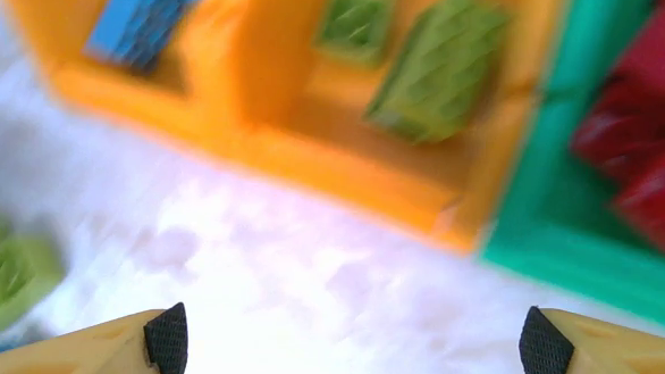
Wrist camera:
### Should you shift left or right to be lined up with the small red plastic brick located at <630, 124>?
right

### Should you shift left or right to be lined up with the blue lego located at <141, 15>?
left

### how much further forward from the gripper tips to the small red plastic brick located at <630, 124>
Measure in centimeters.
10.1

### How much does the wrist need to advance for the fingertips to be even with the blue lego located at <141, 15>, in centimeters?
18.7

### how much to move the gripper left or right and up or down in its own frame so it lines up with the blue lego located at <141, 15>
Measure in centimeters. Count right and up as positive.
-11.5, 3.9

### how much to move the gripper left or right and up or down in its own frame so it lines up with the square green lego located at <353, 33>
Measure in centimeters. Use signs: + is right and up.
0.2, 3.4

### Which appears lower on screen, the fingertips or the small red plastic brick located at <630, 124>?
the fingertips

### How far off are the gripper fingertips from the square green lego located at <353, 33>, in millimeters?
159

